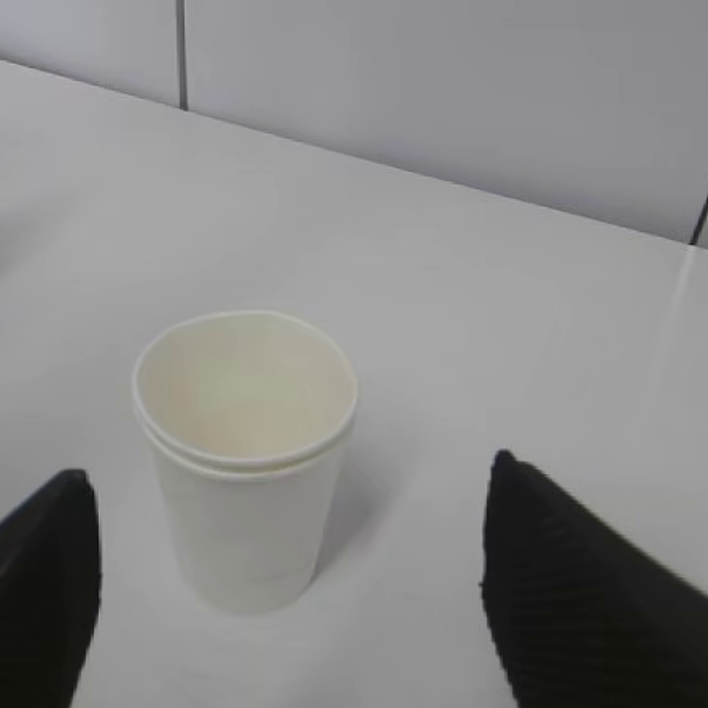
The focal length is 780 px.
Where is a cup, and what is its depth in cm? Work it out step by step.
Position in the image: (245, 393)
Edges: (222, 314), (302, 589)
Span in pixels = √((302 − 222)² + (589 − 314)²) = 286 px
Actual span ≈ 10.9 cm
Depth = focal length × actual span ÷ span in pixels = 780 × 10.9 ÷ 286 = 29.7 cm
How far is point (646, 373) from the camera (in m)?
0.440
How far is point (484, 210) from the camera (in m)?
0.584
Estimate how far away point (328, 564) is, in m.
0.318
